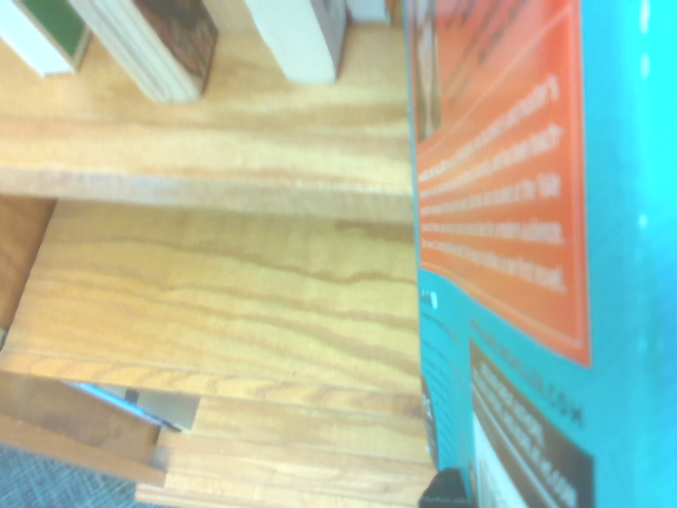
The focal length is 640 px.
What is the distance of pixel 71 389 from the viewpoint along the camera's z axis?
26.15 inches

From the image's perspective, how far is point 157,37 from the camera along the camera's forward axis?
0.18 meters

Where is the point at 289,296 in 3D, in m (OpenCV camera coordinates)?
(-0.043, 0.041, 0.535)

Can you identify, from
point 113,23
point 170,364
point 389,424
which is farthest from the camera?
point 389,424

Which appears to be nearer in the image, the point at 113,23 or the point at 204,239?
the point at 113,23

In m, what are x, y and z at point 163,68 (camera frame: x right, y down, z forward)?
(-0.053, -0.053, 0.193)

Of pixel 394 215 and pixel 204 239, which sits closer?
pixel 394 215

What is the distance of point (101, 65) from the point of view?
21.5 cm

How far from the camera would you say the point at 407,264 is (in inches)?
21.02

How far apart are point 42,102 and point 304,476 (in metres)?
0.72

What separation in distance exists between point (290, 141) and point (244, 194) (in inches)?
0.83

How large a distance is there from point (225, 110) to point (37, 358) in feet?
1.39

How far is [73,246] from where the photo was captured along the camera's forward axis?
582mm

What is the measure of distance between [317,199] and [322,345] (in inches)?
13.21

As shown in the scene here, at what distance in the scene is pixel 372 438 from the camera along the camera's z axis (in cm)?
84.0

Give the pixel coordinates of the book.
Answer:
(529, 245)

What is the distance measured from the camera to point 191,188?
7.76 inches

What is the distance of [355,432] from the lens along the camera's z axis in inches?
33.30
